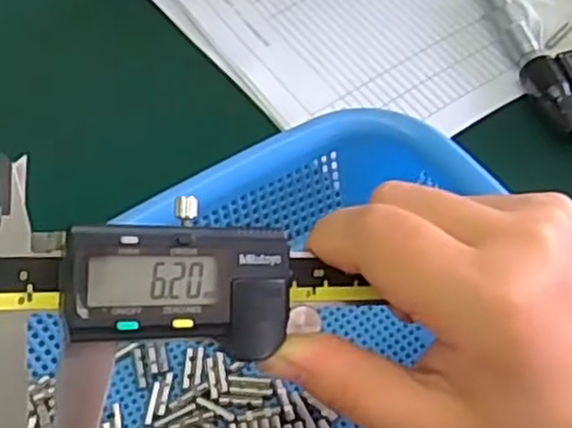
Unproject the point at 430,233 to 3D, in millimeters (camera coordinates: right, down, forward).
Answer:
(39, 5, 199)

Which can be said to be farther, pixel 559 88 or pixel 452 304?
pixel 559 88

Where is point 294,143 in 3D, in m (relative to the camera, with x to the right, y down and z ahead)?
(0.004, -0.033, 0.348)

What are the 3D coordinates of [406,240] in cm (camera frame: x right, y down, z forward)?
(3.2, 0.7, 19.8)

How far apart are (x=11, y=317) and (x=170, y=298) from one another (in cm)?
3.8

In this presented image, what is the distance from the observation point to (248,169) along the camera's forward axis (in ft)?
1.133

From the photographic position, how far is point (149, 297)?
0.193m

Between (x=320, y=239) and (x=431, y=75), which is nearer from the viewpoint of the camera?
(x=320, y=239)

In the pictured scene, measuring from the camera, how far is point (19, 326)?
0.609 feet

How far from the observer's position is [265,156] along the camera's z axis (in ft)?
1.134

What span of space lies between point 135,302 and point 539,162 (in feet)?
0.972

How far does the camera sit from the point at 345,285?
0.219 m

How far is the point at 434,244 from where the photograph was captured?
0.197m

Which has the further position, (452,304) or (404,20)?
(404,20)

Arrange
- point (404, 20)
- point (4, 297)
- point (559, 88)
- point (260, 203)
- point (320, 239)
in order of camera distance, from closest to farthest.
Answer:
point (4, 297) < point (320, 239) < point (260, 203) < point (559, 88) < point (404, 20)

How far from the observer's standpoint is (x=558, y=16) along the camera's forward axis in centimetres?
45.8

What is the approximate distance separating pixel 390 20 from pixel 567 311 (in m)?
0.310

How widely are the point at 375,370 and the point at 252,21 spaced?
1.047 ft

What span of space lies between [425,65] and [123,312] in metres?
0.314

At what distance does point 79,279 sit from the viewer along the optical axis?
0.602ft

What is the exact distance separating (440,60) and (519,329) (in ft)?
0.962

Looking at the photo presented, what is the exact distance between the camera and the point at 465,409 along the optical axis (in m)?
0.204

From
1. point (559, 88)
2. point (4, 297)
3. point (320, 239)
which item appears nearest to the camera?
point (4, 297)
